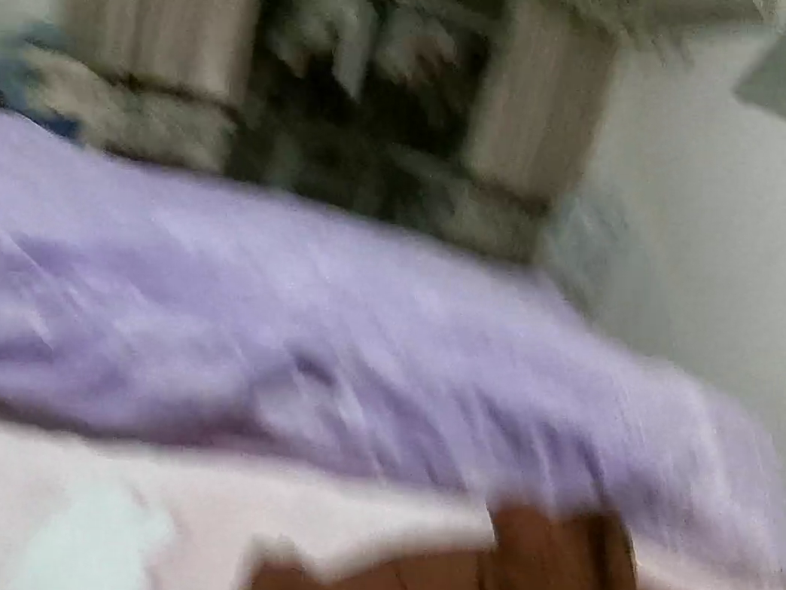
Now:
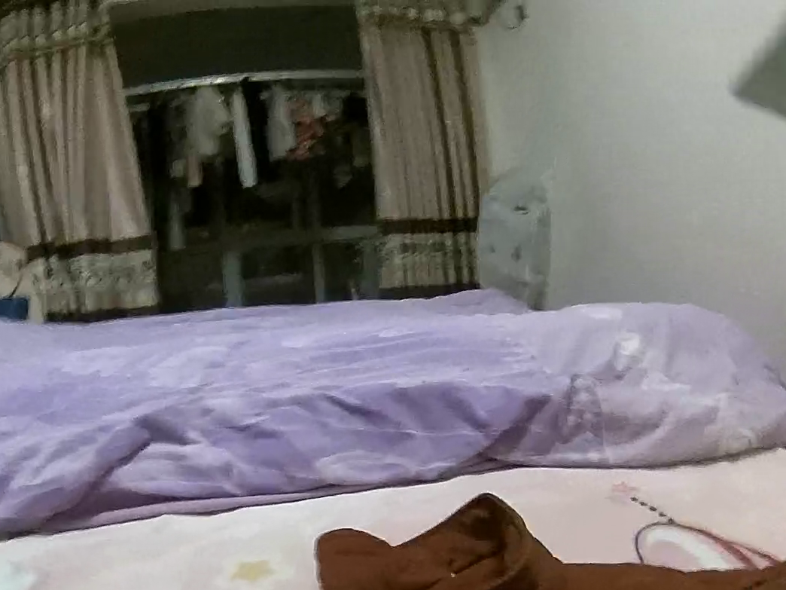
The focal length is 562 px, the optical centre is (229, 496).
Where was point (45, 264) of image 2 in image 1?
[110, 90]
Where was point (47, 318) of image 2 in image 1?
[105, 149]
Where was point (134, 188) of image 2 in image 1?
[232, 47]
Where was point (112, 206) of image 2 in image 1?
[199, 54]
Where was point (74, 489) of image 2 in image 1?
[210, 409]
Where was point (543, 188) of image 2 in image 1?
[632, 220]
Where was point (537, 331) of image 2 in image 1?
[637, 387]
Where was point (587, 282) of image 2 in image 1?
[637, 316]
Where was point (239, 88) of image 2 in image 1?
out of view
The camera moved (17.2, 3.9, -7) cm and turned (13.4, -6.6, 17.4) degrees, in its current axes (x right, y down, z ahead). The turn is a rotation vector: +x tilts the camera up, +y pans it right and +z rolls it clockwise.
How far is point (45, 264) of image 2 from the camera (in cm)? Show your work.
Same point in image 1: (110, 90)
Lens distortion: too large to triangulate
Estimated depth ~ 214.6 cm
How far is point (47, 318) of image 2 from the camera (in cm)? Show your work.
Same point in image 1: (105, 149)
Lens distortion: too large to triangulate
Estimated depth ~ 218.9 cm
